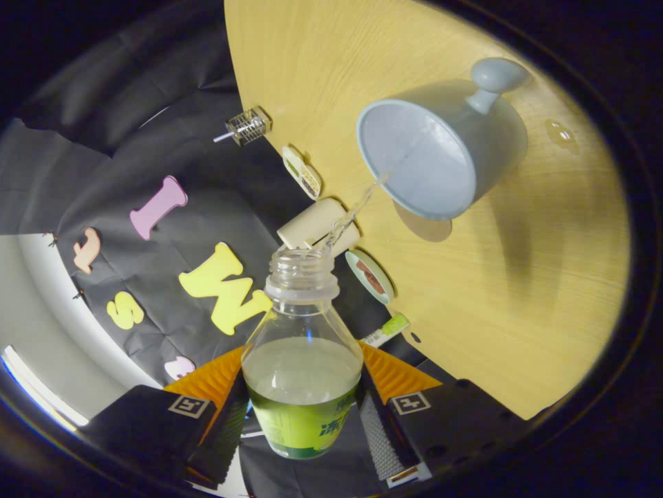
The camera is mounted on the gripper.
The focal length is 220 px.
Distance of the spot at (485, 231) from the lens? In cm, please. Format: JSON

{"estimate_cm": 20.2}

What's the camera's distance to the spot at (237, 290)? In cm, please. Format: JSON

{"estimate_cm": 77.0}

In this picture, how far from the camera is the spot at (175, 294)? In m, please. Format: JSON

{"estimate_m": 0.727}

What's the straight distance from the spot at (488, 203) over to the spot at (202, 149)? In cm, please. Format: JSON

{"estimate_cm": 85.4}

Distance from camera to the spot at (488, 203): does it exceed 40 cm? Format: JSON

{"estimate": false}

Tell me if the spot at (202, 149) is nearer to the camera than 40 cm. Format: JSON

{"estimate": false}

